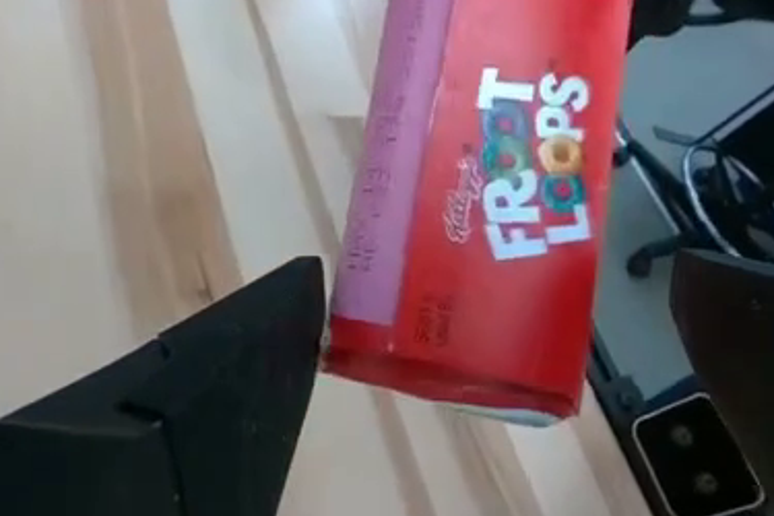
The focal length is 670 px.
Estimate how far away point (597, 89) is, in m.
0.105
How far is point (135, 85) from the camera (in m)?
0.255
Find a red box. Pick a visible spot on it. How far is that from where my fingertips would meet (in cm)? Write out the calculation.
Where the fingertips would meet: pixel (497, 286), depth ≈ 11.0 cm
Red box: pixel (467, 267), depth ≈ 9.8 cm
Forward = object depth − fingertip depth = 9.8 − 11.0 = -1.2 cm
Right of the fingertips ≈ -0.5 cm
Down from the fingertips ≈ -0.5 cm
Distance = √(forward² + right² + down²) = √((-1.2)² + (-0.5)² + (-0.5)²) = 1.4 cm
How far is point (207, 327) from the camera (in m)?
0.079
